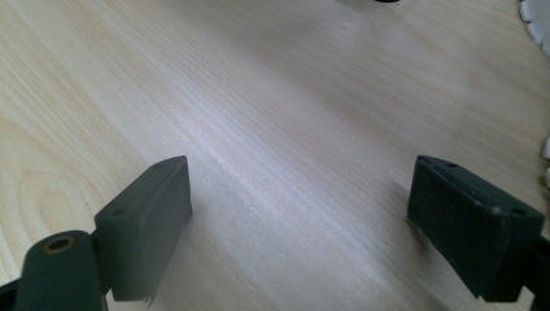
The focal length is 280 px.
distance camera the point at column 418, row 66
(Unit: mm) 138
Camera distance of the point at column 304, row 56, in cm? 14.2
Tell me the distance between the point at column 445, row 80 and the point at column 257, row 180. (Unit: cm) 10.1
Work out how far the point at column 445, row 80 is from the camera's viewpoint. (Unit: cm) 13.3
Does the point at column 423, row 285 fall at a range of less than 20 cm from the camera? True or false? true
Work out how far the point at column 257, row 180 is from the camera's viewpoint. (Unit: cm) 11.0
